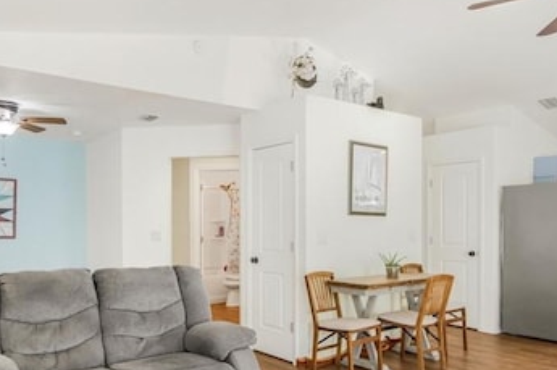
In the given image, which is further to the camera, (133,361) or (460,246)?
(460,246)

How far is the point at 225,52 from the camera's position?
5.03m

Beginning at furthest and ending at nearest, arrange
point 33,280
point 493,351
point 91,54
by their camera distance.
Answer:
point 493,351
point 91,54
point 33,280

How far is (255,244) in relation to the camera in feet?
17.6

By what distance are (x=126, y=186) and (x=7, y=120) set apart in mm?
1637

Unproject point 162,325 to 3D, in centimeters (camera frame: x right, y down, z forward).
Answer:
(-73, 88, 319)

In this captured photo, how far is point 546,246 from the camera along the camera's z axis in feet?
19.2

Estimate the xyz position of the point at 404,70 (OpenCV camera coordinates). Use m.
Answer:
(1.35, -1.21, 5.92)

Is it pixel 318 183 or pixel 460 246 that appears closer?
pixel 318 183

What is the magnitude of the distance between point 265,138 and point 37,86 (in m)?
2.11

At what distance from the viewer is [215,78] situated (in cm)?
496

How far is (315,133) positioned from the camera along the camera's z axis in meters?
4.94

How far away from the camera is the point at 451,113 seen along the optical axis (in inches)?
274

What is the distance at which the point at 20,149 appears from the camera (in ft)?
22.5

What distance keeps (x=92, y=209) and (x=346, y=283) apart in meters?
4.00

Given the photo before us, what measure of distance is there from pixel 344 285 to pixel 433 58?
2611mm

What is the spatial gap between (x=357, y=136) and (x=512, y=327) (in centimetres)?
295

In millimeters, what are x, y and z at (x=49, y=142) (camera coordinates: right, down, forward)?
(-3107, -557, 7054)

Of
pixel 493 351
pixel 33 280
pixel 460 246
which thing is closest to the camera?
pixel 33 280

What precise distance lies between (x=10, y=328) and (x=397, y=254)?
13.2 ft

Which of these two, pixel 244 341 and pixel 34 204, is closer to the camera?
pixel 244 341

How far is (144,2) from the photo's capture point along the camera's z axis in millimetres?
3654

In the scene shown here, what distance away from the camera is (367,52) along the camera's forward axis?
18.3 ft
